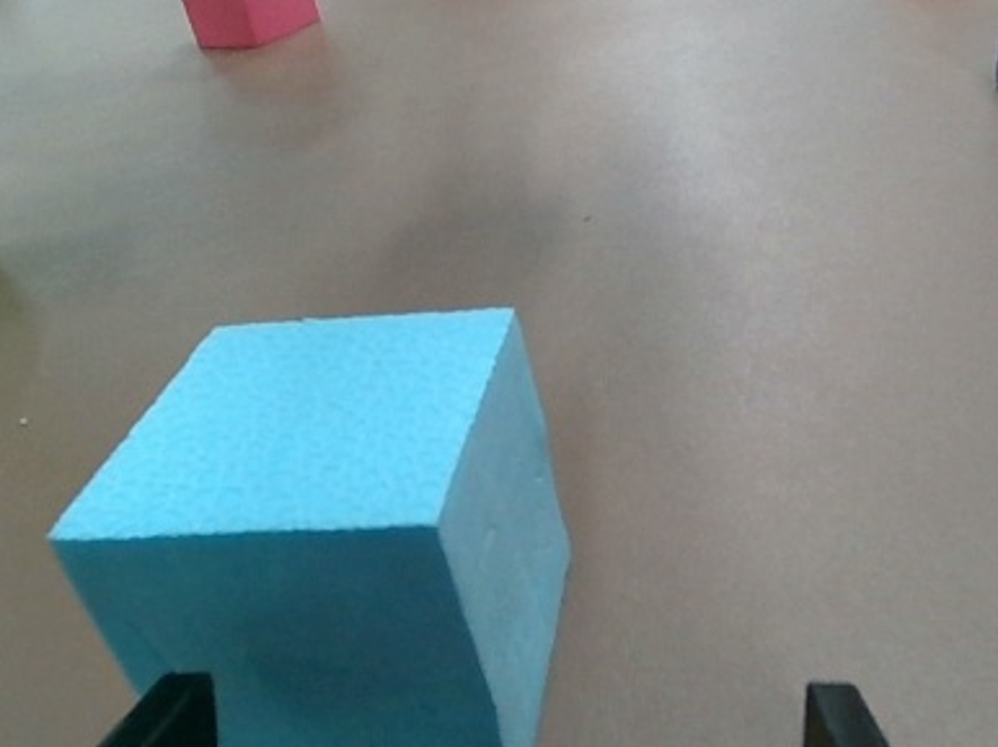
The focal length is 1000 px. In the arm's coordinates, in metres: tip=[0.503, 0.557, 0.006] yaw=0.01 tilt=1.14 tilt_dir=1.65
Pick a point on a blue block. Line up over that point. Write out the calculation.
Blue block: pixel (324, 526)
Where the gripper would land: (519, 701)
Offset right in the picture: about -0.017 m
Offset up in the picture: about -0.006 m, after correcting for the viewing angle (in raw pixels, the point is above the landing spot)
Picture right, in the arm's axes = (cos(yaw), sin(yaw)) = (cos(0.01), sin(0.01)) = (1.000, 0.010)
Picture up, in the arm's axes = (-sin(yaw), cos(yaw)) = (-0.010, 1.000)
Move = offset right * picture right + offset up * picture up = -0.017 * (1.000, 0.010) + (-0.006) * (-0.010, 1.000) = (-0.017, -0.006) m
Goal = tip + move = (0.503, 0.557) + (-0.017, -0.006) = (0.486, 0.551) m
Distance to move = sqrt((-0.017)^2 + (-0.006)^2) = 0.018 m
Already lined up (within 0.02 m)? 0.018 < 0.02, so yes
